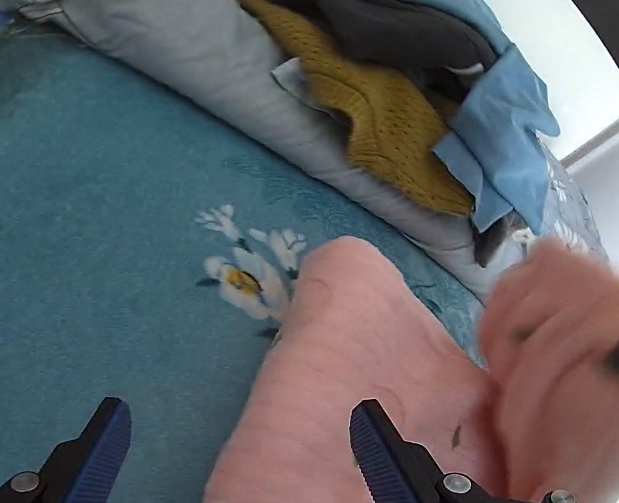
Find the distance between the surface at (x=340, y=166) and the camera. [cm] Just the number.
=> 32.5
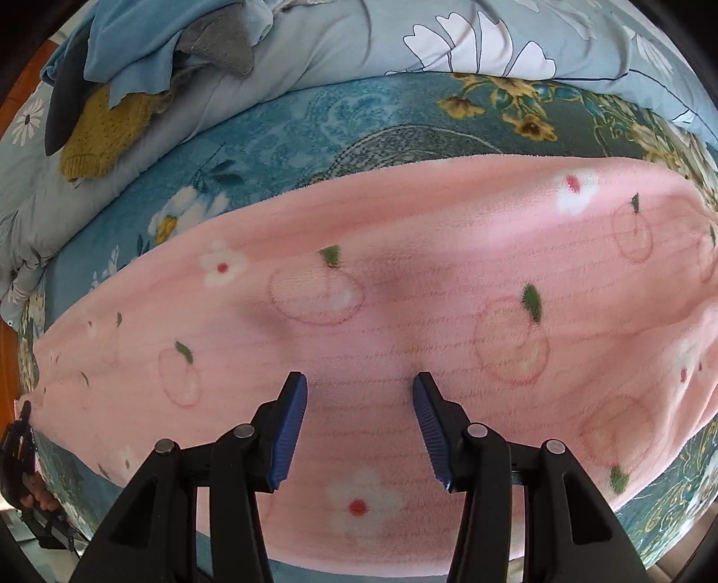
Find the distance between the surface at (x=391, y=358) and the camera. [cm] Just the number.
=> 12.1
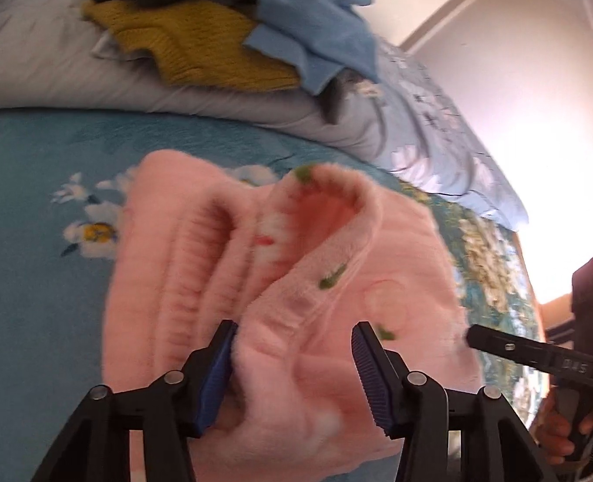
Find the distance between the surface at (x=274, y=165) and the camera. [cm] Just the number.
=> 24.6
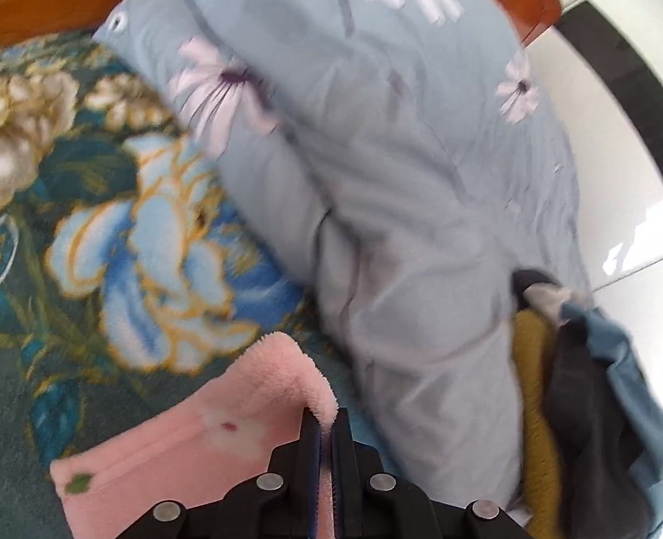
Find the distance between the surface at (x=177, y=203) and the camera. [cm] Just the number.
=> 22.2
